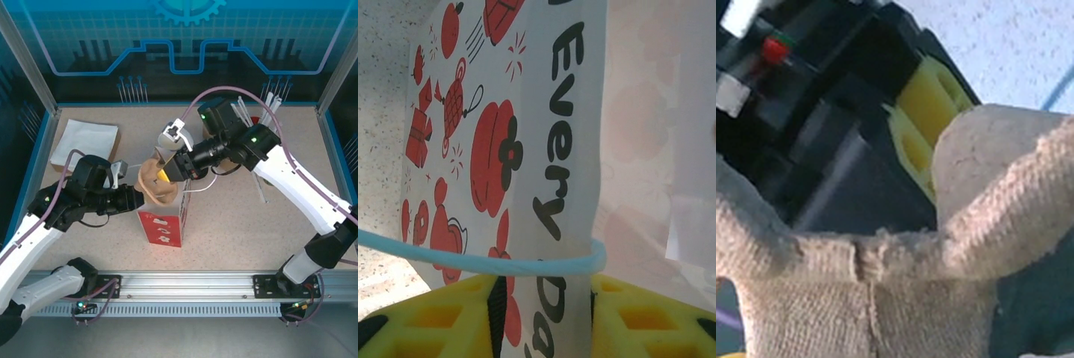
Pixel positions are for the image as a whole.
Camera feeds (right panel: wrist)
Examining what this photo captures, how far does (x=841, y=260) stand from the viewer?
6.3 centimetres

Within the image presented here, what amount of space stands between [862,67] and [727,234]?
5.38 inches

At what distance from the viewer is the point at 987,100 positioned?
21.58 inches

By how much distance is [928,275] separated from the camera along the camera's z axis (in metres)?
0.064

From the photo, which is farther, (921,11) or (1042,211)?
(921,11)

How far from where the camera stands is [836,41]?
17.7 centimetres

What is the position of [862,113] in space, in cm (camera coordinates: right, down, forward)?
(-0.8, -1.7, 17.4)

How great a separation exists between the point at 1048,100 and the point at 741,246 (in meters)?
0.474

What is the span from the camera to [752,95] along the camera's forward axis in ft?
0.539

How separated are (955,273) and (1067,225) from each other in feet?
0.037

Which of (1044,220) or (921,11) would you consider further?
(921,11)

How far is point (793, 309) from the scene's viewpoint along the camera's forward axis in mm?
64

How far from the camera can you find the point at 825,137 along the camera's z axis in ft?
0.557

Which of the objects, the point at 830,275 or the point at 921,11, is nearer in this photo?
the point at 830,275

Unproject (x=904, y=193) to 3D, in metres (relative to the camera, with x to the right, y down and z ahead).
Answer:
(0.002, 0.003, 0.168)

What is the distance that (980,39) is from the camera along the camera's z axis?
1.880ft

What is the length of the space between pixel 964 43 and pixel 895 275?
0.534m
